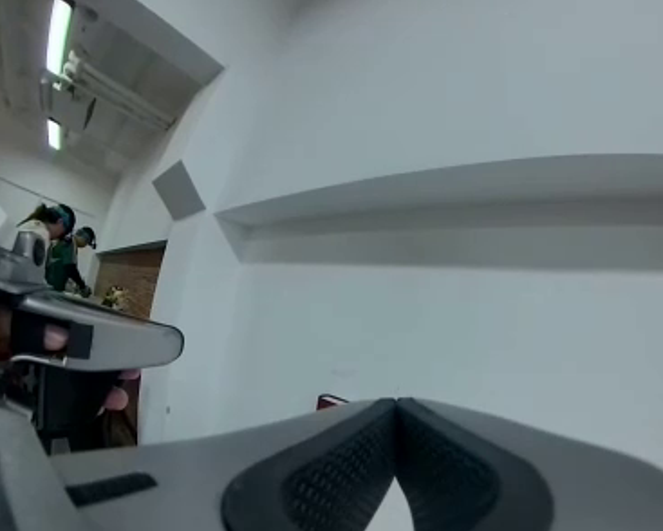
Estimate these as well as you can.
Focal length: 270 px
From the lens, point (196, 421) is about 93.2 cm away.
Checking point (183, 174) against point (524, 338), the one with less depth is point (524, 338).
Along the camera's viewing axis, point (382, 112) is 56.0 cm out.
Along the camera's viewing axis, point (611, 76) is 25.0 cm out.
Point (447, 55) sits 49.0 cm from the camera.
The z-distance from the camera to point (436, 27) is 54.2 cm.
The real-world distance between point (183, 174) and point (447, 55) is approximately 92.0 cm.
